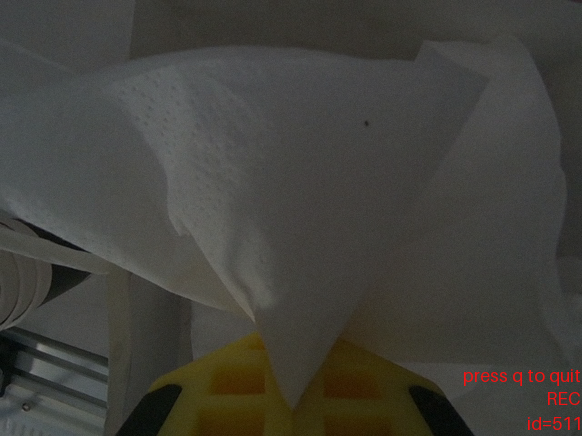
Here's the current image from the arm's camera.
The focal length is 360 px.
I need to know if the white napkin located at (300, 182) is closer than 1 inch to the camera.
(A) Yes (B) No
(B) No
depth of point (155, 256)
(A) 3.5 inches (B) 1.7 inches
(A) 3.5 inches
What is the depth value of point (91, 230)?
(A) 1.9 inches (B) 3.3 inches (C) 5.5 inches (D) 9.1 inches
(B) 3.3 inches
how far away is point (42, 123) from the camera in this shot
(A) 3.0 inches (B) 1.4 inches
(A) 3.0 inches
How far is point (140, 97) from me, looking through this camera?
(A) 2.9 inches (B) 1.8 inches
(A) 2.9 inches
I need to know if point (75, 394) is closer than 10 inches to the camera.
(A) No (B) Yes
(A) No
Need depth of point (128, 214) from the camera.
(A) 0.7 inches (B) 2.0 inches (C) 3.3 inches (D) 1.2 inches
(C) 3.3 inches
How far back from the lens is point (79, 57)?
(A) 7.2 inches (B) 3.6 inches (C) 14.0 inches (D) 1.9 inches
(C) 14.0 inches
